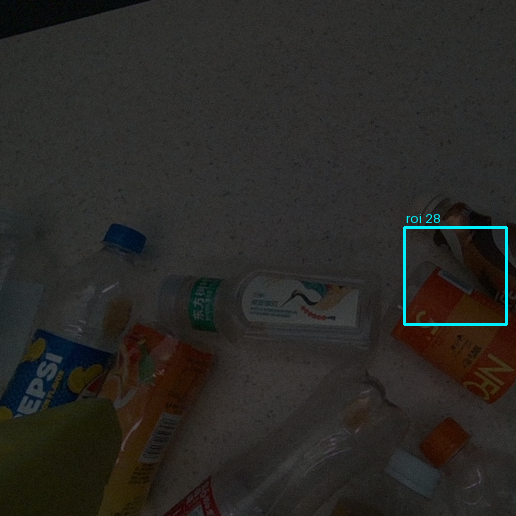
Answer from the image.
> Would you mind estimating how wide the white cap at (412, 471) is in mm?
17 mm
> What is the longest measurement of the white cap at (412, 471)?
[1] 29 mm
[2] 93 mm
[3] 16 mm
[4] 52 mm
1
